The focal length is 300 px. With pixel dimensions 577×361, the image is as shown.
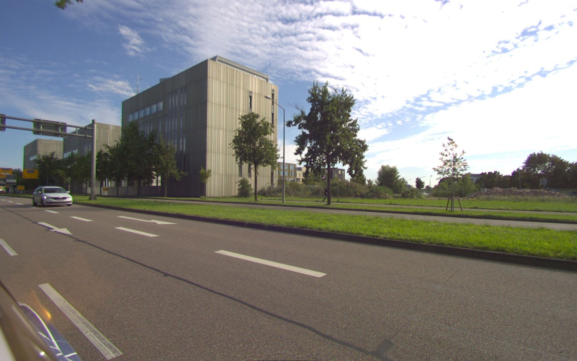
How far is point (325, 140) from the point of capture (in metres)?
23.7

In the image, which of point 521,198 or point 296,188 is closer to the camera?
point 521,198

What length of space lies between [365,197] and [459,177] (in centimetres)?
3837

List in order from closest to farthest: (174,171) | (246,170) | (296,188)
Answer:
(174,171) < (246,170) < (296,188)

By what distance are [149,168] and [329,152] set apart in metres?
41.3

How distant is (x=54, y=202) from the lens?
22431 millimetres

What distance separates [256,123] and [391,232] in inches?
1019

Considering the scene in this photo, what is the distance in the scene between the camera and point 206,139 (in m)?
51.7

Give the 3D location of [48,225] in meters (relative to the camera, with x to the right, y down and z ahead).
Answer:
(-9.38, 1.76, 11.93)

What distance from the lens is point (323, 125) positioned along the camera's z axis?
2552 cm

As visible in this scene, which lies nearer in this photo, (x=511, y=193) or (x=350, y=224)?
(x=350, y=224)

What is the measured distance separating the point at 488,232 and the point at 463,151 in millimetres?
13542

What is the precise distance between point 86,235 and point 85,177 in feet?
252

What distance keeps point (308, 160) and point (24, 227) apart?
2185 cm

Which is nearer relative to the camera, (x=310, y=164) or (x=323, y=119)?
(x=323, y=119)

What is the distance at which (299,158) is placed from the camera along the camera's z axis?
3012 centimetres

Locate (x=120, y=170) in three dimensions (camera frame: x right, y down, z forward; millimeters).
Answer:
(-27419, -1465, 50264)

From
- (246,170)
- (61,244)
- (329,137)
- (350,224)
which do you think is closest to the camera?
(61,244)

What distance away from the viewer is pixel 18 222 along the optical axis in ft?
42.5

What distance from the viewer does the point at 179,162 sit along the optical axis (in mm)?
57332

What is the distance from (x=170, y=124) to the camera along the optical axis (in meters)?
60.0

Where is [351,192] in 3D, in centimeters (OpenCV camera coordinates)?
(1311, 256, 5795)

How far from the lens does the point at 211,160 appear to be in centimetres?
5231
